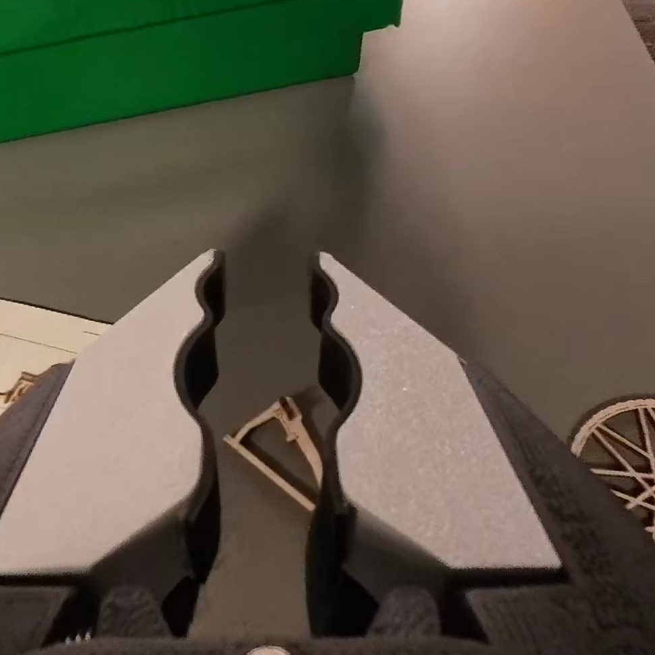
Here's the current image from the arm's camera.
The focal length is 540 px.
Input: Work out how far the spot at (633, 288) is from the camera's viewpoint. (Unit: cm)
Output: ~22.6 centimetres
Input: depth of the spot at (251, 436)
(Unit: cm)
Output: ~19.6 centimetres
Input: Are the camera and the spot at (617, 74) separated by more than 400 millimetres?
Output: no
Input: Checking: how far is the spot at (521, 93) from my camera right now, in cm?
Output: ~28.8 centimetres
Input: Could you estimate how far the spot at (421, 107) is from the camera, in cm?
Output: ~28.5 centimetres
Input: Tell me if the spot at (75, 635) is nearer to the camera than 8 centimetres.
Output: yes
